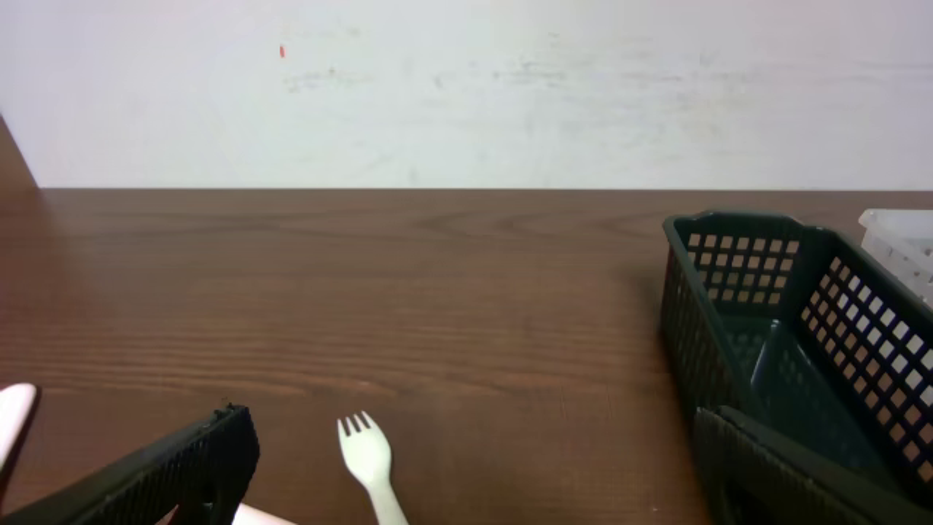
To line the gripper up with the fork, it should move 6.1 centimetres to the left and 14.4 centimetres down.
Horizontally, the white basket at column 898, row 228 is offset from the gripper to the right.
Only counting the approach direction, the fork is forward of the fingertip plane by 13.0 centimetres.
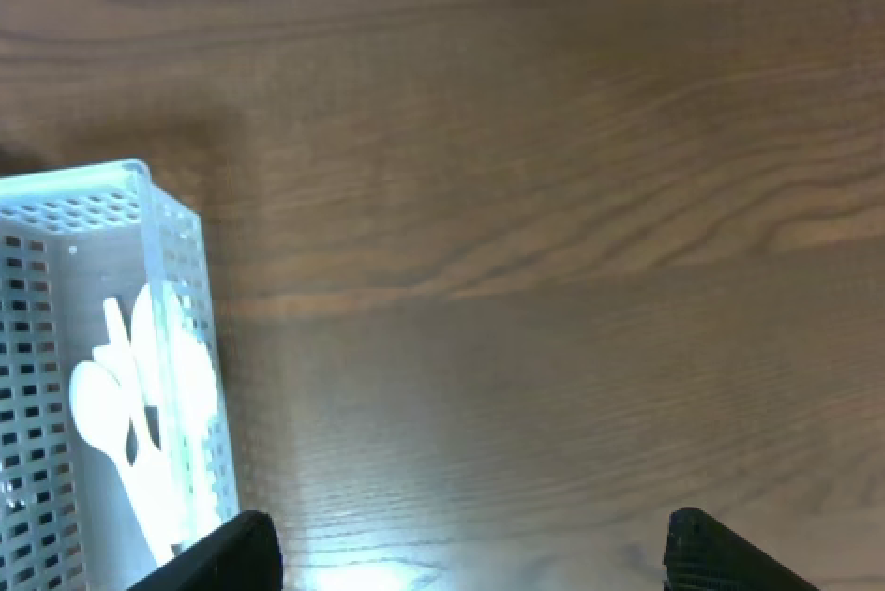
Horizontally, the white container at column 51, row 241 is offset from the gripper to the left.
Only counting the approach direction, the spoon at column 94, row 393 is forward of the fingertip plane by 27.6 centimetres.
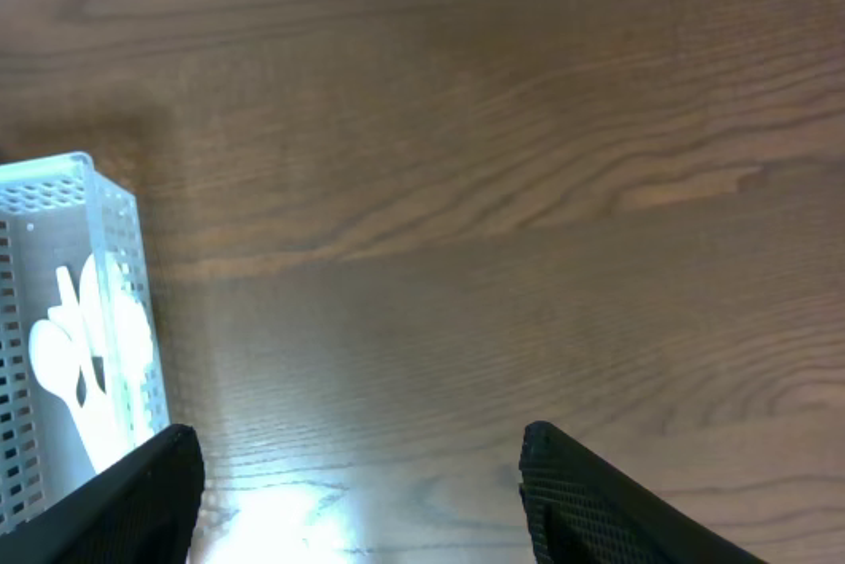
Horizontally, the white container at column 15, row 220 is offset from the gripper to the left.
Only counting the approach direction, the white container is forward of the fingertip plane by 32.2 centimetres.
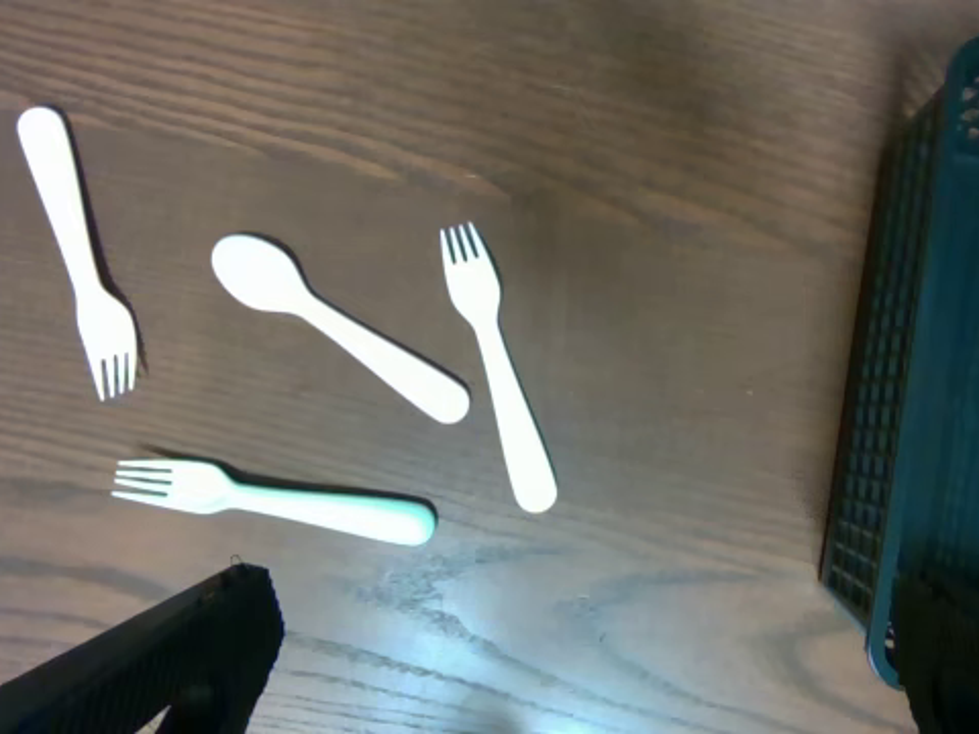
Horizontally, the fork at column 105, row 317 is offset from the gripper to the left.
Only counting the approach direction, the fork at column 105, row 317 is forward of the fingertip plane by 25.0 centimetres.
